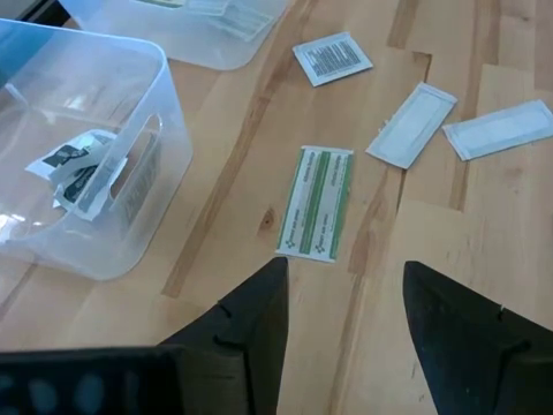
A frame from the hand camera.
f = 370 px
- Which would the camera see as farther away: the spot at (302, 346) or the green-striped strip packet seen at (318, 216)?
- Given the spot at (302, 346) and the green-striped strip packet seen at (318, 216), the farther one from the lens is the green-striped strip packet seen at (318, 216).
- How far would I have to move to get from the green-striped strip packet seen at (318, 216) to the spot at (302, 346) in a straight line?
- In the real scene, the green-striped strip packet seen at (318, 216) and the spot at (302, 346) are separated by 8.6 centimetres, point to point.
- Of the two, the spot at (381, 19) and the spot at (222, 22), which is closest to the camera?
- In the comparison between the spot at (381, 19) and the spot at (222, 22), the closer to the camera is the spot at (222, 22).
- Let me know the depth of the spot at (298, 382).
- The estimated depth of the spot at (298, 382) from the camera is 20.5 centimetres.
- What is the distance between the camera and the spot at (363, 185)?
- The distance from the camera to the spot at (363, 185) is 26.2 centimetres.
